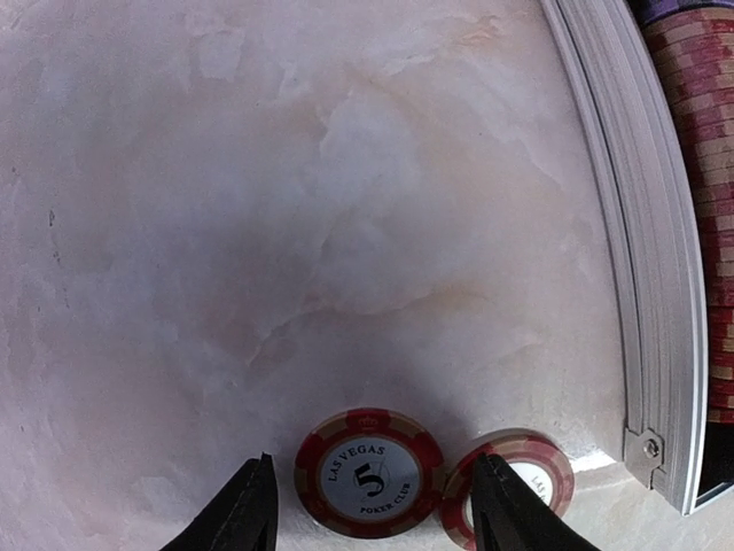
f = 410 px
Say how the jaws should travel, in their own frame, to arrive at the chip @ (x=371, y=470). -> 0.1cm left, 0.0cm up and 0.2cm forward.
